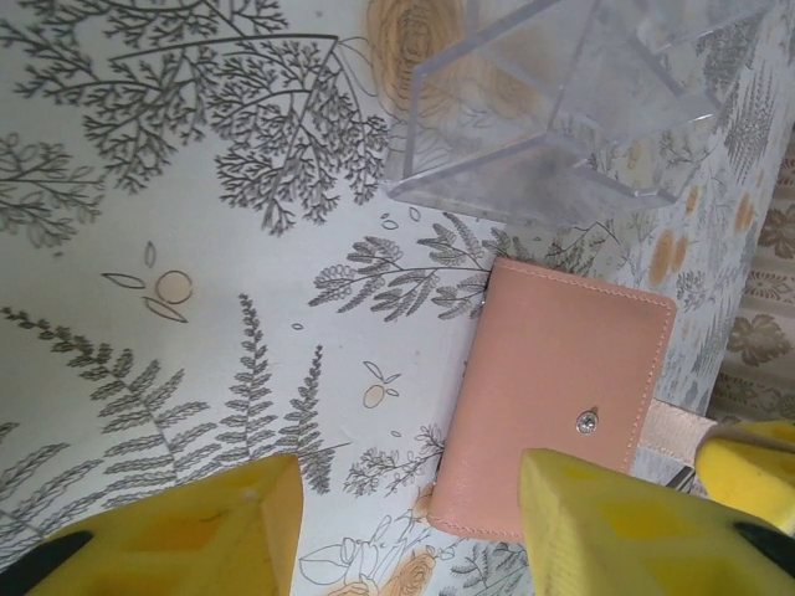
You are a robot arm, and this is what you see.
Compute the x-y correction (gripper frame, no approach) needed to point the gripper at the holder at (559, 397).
right 57 mm, down 40 mm

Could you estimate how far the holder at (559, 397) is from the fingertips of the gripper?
104 mm

